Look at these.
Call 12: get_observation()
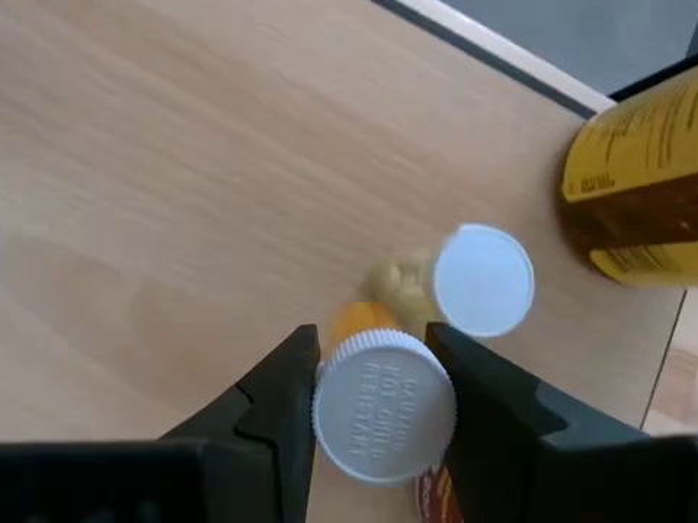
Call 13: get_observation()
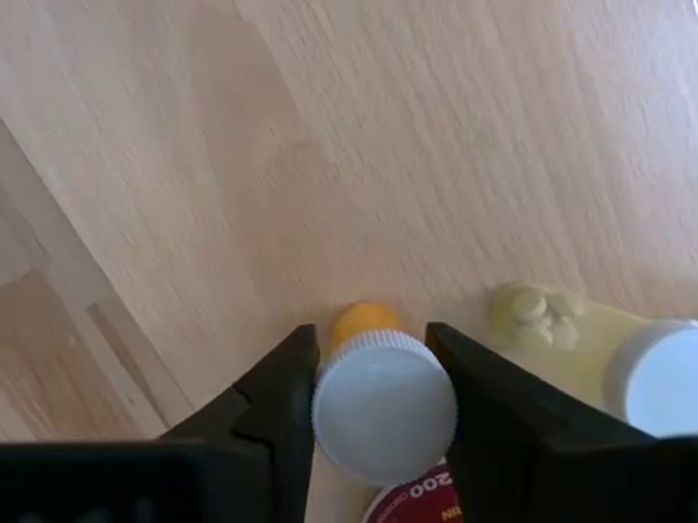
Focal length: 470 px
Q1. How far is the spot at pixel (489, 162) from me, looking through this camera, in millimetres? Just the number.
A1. 138

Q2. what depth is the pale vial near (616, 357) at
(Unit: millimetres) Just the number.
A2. 98

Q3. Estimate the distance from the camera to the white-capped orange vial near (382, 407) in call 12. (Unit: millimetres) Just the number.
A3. 80

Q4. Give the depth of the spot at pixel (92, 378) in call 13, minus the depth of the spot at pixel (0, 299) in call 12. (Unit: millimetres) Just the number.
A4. 31

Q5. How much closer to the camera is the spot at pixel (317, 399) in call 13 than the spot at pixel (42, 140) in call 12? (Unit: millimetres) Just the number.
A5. 62

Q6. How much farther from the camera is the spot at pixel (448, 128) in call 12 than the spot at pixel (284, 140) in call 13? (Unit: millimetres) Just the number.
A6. 41

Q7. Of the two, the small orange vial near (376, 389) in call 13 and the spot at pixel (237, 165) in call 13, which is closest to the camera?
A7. small orange vial near (376, 389) in call 13

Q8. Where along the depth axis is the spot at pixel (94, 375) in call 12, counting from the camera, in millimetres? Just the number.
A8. 144

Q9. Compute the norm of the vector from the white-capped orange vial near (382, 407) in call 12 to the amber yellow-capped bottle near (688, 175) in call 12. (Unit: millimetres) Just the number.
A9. 113

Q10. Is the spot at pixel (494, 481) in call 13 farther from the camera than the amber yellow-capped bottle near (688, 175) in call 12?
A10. No.

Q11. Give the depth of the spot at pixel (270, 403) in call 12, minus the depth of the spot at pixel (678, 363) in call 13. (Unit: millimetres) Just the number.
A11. -25

